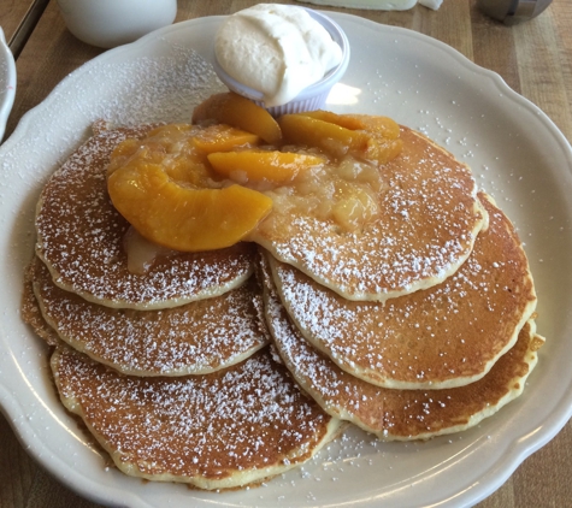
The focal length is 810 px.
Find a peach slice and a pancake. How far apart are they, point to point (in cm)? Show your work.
Peach slice: pixel (184, 208), depth ≈ 35.6 cm
Pancake: pixel (196, 420), depth ≈ 34.2 cm
Gap in the image plane ≈ 9.0 cm
Depth gap = 35.6 - 34.2 = 1.4 cm
Distance = sqrt(gap in the image plane^2 + depth gap^2) = sqrt(9.0^2 + 1.4^2) = 9.1 cm
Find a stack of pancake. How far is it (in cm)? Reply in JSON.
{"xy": [279, 322], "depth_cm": 35.1}
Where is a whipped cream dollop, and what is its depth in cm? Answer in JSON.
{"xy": [276, 51], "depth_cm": 39.1}
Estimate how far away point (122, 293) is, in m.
0.35
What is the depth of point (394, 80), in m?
0.48
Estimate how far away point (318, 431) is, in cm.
34.0
